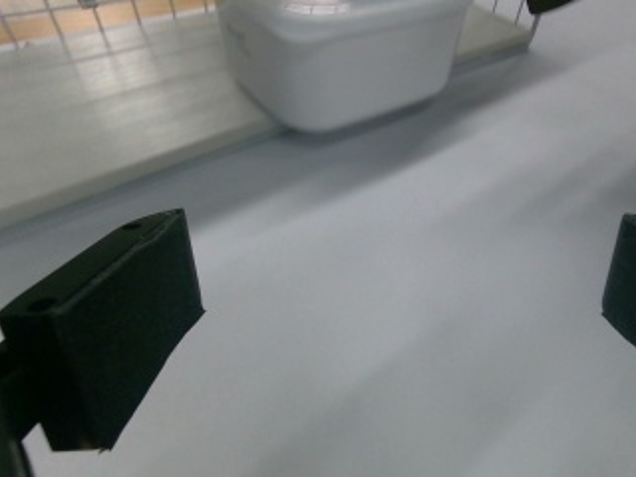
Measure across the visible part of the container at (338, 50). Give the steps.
Real size ~ 12.6 cm
Edge pixels: (231, 66), (450, 66)
Size in pixels = 450 - 231 = 219 px
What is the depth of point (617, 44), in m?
0.389
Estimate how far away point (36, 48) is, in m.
0.273
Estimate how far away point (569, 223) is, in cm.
22.7
